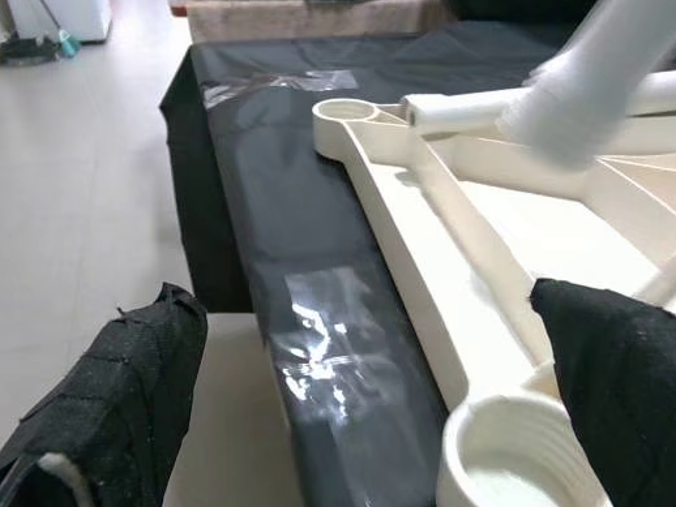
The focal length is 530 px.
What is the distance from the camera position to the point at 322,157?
17.67 inches

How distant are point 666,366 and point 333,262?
0.251m

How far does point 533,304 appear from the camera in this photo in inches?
4.26

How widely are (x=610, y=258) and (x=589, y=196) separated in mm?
81

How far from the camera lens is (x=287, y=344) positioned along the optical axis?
25.4cm

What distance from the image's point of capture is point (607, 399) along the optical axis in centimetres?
8.0

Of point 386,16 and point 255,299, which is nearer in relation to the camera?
point 255,299

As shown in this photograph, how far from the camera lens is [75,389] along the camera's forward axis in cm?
6.8

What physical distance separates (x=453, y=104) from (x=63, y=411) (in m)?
0.416

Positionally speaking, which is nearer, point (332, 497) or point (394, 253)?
point (332, 497)

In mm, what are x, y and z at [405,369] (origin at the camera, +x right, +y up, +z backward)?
(31, -53, -241)

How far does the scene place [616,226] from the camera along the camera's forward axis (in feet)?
1.120

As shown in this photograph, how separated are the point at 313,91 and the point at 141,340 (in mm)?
559

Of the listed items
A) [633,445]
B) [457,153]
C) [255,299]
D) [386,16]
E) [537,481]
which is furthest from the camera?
[386,16]

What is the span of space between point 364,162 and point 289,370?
19.0 cm

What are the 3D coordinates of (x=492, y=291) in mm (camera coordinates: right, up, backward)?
(83, -20, -282)

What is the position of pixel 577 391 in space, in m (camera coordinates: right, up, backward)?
(0.041, -0.023, -0.089)

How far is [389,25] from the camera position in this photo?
43.88 inches

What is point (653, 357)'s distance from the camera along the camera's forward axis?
71mm

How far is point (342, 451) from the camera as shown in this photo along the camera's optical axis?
20.2 cm

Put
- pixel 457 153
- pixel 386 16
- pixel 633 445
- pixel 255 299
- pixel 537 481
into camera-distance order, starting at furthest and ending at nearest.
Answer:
pixel 386 16, pixel 457 153, pixel 255 299, pixel 537 481, pixel 633 445

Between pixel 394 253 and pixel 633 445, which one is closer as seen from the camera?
pixel 633 445

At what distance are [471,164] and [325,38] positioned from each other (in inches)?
21.71
